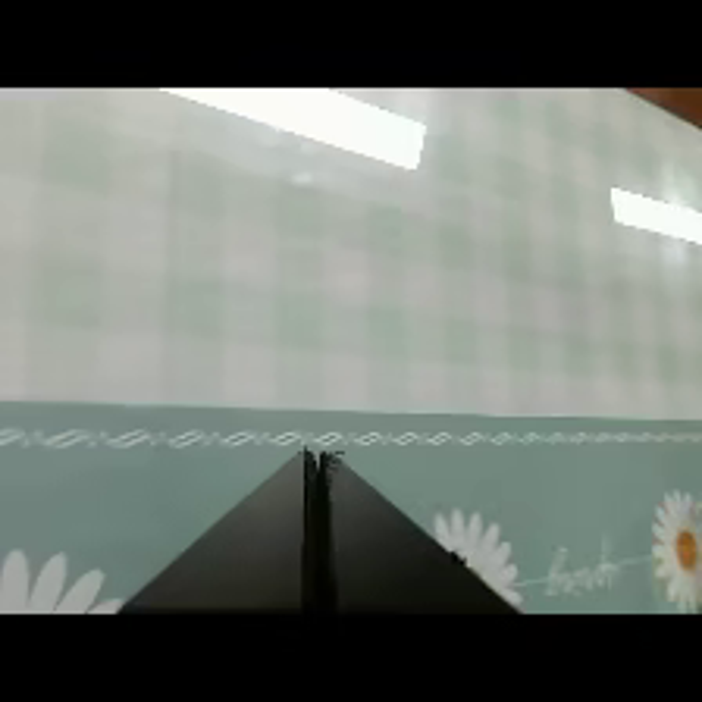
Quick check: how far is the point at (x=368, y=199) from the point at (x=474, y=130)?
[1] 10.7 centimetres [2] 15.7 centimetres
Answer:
2
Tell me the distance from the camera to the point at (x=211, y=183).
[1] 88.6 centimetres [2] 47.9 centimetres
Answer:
2
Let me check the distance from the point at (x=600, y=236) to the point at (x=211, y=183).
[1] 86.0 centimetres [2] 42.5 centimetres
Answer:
2
